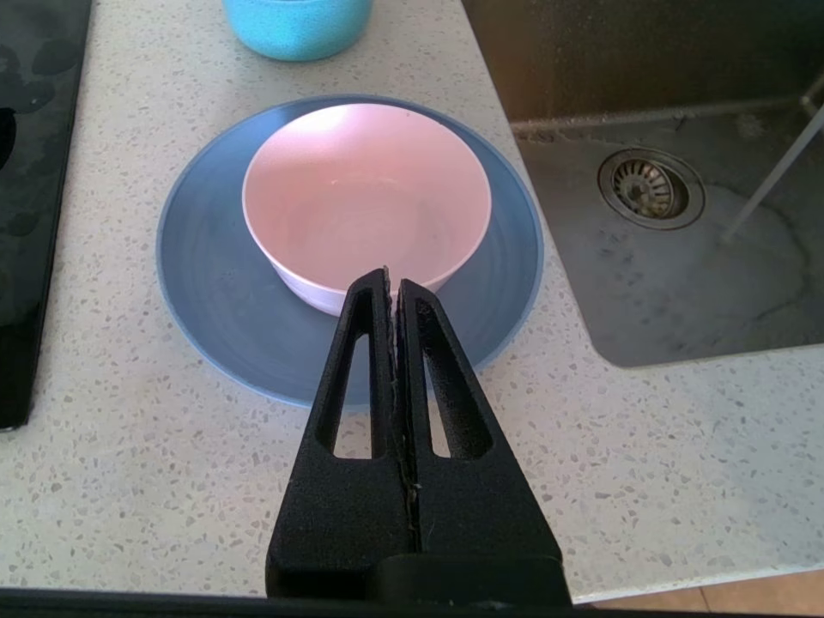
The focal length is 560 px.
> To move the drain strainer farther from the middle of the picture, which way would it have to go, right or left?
Right
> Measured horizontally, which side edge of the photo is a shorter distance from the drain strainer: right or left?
Right
